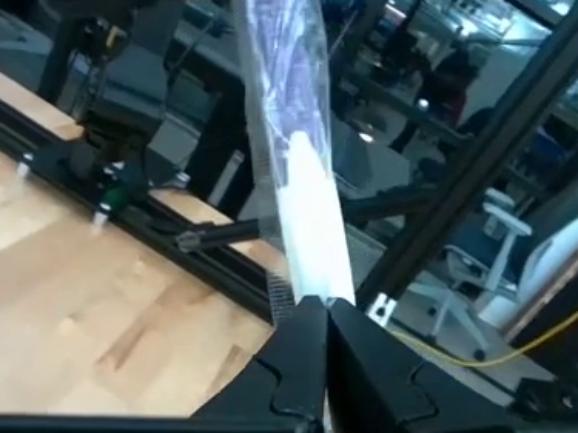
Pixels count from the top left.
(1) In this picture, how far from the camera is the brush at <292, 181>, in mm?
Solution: Its depth is about 116 mm.
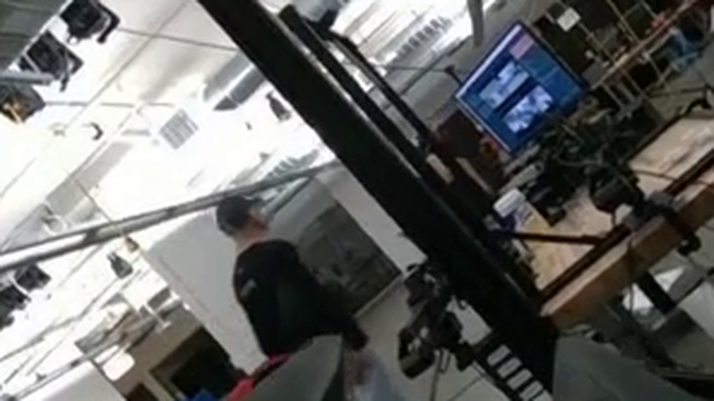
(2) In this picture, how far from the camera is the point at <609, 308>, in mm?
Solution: Its depth is about 1910 mm.
